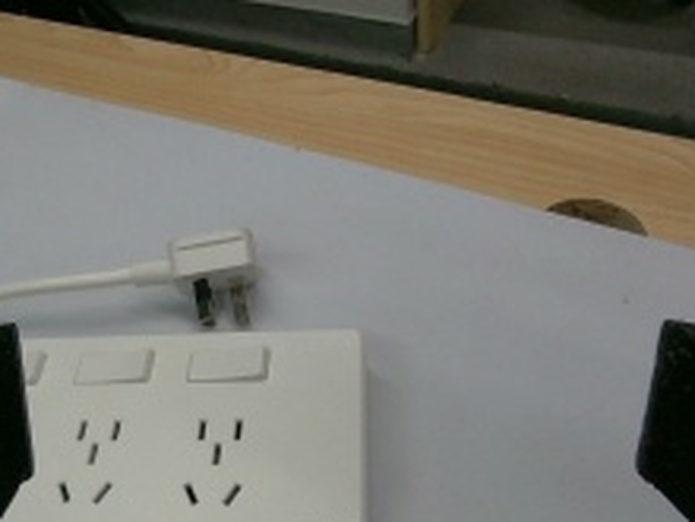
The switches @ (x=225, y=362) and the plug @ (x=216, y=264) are 1.8 inches apart.
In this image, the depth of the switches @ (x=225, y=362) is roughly 9.7 inches.
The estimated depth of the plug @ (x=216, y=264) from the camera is 10.7 inches.
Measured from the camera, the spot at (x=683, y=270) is 11.6 inches away.
